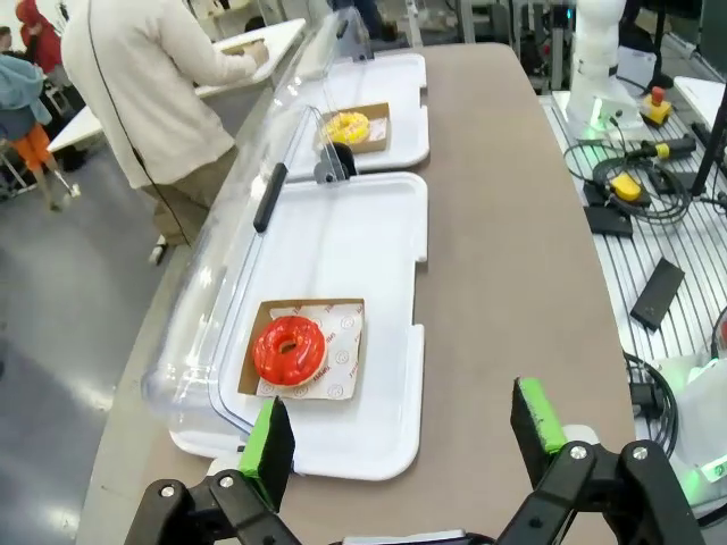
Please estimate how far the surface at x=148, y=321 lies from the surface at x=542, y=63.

278.0 centimetres

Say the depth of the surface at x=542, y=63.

226.4 centimetres

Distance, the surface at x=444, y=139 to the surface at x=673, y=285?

50.3 centimetres

